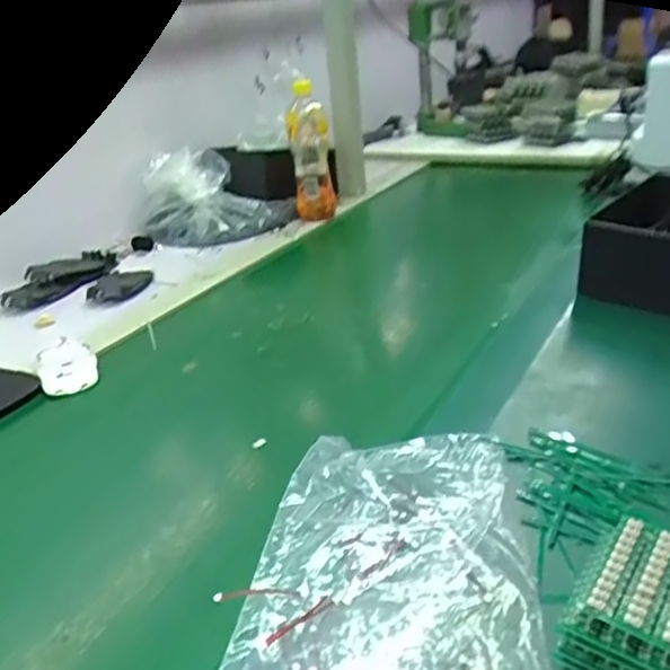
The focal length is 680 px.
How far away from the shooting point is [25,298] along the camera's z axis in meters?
0.921

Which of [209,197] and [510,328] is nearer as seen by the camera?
[510,328]

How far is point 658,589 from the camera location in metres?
0.378

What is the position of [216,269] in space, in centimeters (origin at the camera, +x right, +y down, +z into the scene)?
(-17.6, -9.8, 100.7)

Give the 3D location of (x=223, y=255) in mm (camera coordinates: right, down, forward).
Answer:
(-170, -122, 1041)

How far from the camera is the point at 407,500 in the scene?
0.485 meters

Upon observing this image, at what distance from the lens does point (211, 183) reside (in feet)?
3.788

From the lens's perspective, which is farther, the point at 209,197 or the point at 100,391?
the point at 209,197

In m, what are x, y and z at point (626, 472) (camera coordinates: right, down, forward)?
(0.214, 0.101, 0.501)

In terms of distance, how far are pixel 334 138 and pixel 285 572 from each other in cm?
97.6

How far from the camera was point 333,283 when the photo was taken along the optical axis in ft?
4.079

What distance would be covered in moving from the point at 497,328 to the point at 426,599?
399 millimetres

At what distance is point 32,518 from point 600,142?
45.64 inches

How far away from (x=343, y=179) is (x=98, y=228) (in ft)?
1.504

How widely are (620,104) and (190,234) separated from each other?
747 mm

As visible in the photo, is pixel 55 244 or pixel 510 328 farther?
pixel 55 244

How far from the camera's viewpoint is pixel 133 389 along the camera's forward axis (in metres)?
0.710

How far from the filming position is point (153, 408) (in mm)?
709

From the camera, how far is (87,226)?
108.6 centimetres

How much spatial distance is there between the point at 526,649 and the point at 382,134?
63.61 inches

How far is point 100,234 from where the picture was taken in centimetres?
108.9

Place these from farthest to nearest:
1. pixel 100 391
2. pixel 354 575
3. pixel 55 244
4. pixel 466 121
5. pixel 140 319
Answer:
pixel 466 121 → pixel 55 244 → pixel 140 319 → pixel 100 391 → pixel 354 575

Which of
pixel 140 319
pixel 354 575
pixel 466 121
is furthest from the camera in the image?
pixel 466 121
